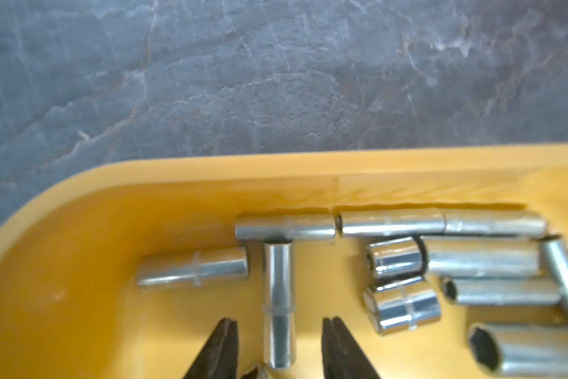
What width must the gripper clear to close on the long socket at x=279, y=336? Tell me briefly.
About 13 mm across.

